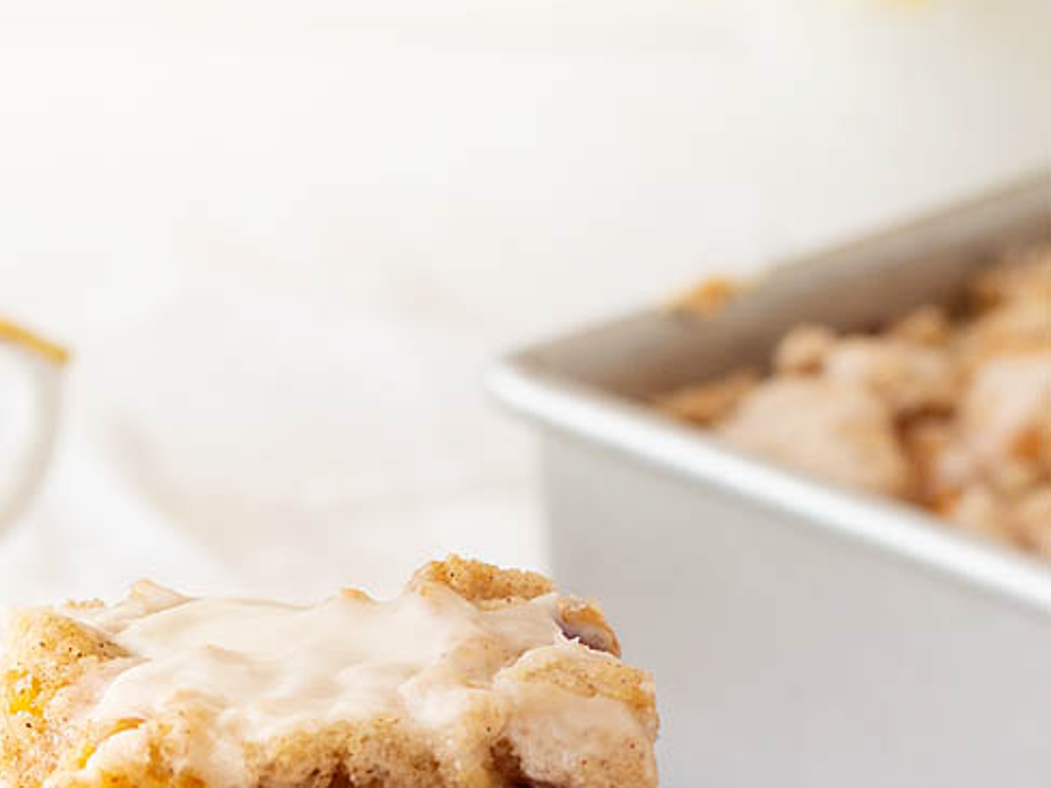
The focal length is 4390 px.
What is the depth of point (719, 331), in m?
0.66
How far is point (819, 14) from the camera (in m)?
0.71
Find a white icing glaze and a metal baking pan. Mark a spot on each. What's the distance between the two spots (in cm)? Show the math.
White icing glaze: pixel (311, 657), depth ≈ 43.0 cm
Metal baking pan: pixel (812, 592), depth ≈ 58.7 cm
Gap across the image ≈ 7.0 cm
Depth gap = 58.7 - 43.0 = 15.7 cm
Distance = √(gap across the image² + depth gap²) = √(7.0² + 15.7²) = 17.2 cm
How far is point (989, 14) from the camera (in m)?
0.71
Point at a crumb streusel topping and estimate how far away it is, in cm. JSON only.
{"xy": [320, 702], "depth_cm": 41.7}
